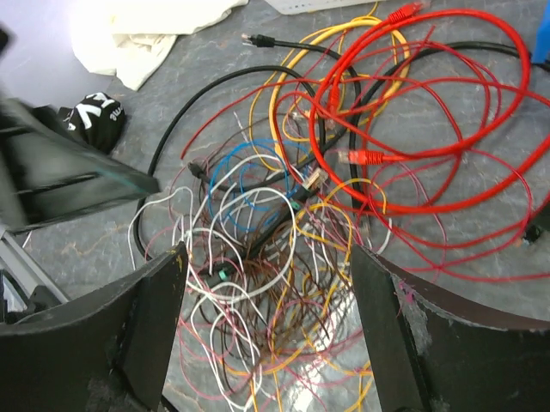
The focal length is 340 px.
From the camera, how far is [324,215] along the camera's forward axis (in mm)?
319

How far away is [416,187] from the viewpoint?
0.294 m

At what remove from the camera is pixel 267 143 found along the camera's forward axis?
0.395 metres

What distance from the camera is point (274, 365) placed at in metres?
0.305

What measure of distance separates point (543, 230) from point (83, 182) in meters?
0.319

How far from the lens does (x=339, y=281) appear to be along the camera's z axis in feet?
0.982

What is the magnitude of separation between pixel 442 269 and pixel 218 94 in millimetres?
358

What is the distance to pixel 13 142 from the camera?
203 mm

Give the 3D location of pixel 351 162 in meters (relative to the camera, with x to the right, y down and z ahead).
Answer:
(0.073, -0.041, 0.314)

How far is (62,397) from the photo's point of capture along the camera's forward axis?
6.3 centimetres

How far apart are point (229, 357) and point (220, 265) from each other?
91 mm

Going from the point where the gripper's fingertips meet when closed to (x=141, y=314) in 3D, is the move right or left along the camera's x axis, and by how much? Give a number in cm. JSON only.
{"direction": "left", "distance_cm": 3.6}

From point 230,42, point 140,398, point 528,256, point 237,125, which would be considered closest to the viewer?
point 140,398

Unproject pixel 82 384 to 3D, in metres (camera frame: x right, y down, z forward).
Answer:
(-0.038, 0.036, 0.066)

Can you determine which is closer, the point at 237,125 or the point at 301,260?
the point at 301,260

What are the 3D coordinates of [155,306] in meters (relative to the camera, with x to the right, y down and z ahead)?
(-0.038, 0.032, 0.107)

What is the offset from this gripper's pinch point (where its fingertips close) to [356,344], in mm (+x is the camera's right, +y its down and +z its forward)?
(71, 94, 129)

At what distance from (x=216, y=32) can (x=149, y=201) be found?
0.283 metres

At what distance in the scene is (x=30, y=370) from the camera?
0.174 ft

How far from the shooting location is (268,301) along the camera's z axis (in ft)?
1.061

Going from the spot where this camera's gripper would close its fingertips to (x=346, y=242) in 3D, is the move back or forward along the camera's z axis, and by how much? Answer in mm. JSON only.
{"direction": "forward", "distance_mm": 157}

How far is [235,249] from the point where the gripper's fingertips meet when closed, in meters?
0.189

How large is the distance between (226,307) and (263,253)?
0.217 feet

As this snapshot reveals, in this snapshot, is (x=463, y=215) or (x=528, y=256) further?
(x=463, y=215)

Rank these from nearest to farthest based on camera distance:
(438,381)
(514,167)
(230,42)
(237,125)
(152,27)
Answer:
(438,381), (514,167), (237,125), (230,42), (152,27)

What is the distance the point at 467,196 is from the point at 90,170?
285mm

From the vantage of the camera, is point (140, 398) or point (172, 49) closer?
point (140, 398)
